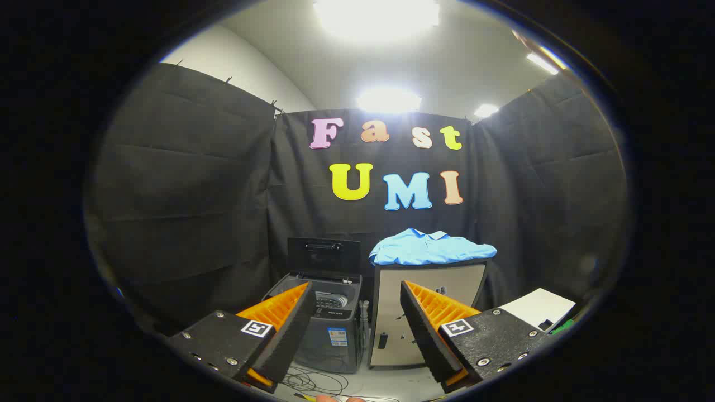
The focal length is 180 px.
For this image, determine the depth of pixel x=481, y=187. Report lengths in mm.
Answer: Close to 1145 millimeters.
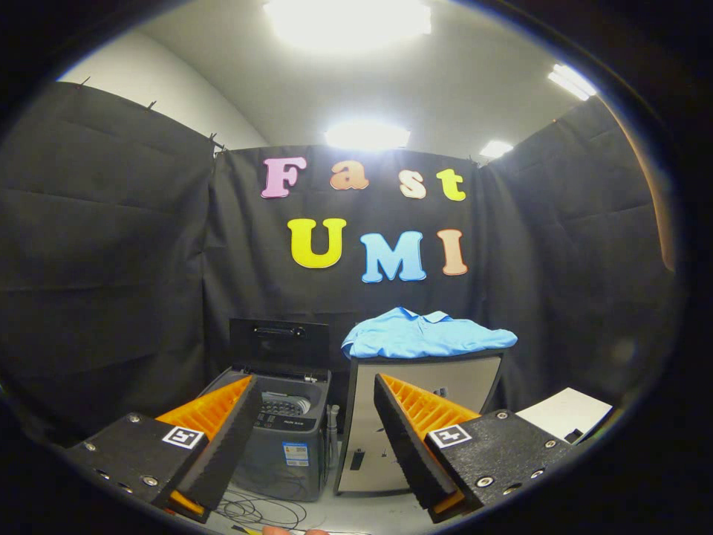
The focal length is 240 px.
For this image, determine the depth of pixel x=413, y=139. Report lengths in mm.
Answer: Close to 2440 millimeters.
